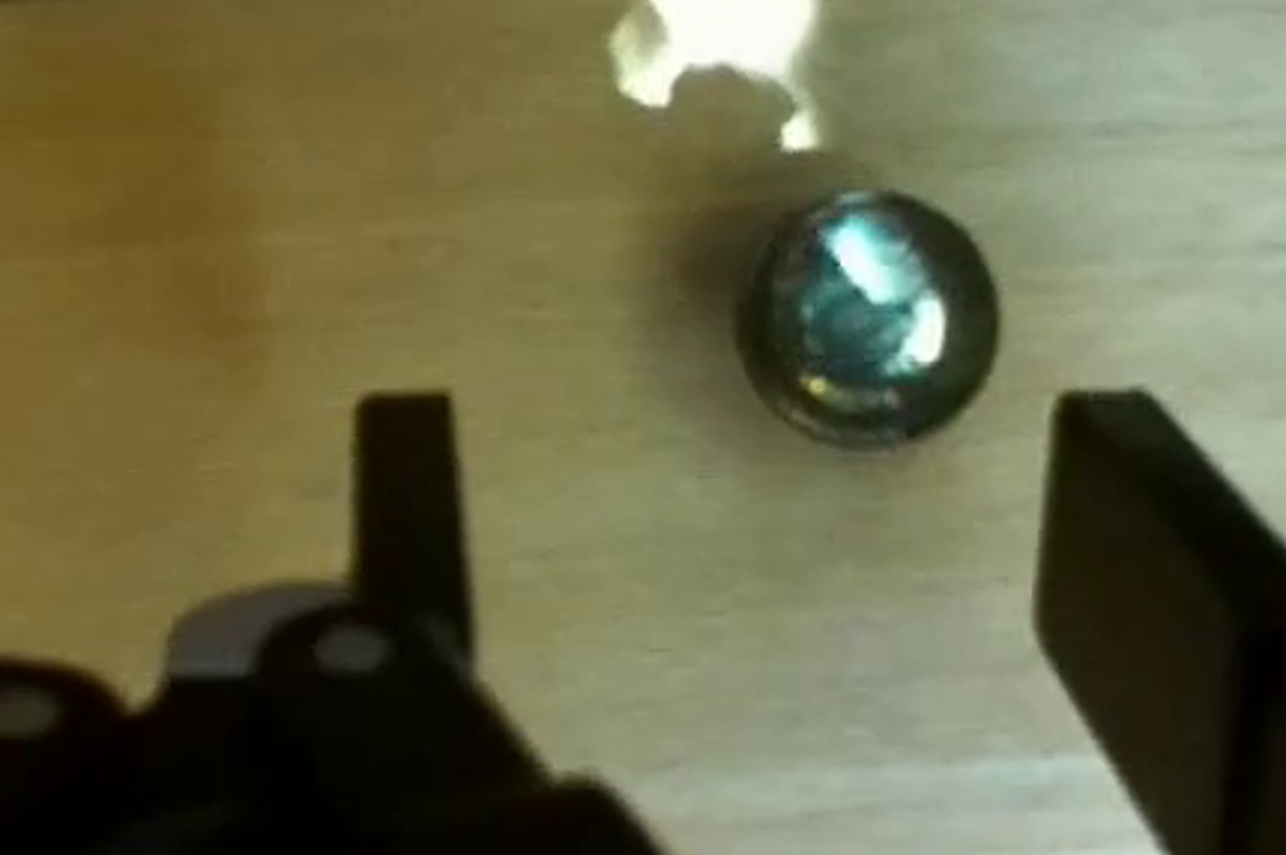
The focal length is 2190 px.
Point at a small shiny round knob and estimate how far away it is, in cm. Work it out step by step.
Position in the image: (874, 291)
Endpoints: (740, 318), (1000, 318)
Apparent size = 1000 − 740 = 260 px
Actual size ≈ 2.2 cm
Depth = focal length × actual size ÷ apparent size = 2190 × 2.2 ÷ 260 = 18.5 cm
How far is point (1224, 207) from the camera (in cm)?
19.7
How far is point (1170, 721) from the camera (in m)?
0.15
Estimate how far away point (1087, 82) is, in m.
0.20
